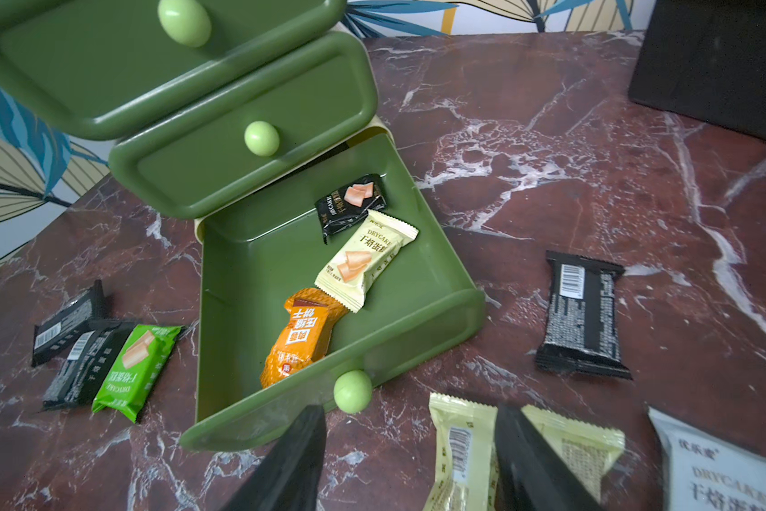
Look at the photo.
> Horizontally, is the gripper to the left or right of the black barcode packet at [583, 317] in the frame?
left
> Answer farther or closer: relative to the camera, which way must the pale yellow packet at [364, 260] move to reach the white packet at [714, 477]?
closer
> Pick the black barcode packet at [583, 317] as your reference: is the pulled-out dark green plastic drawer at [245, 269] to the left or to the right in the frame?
left
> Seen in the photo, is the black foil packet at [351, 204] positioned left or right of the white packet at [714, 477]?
left
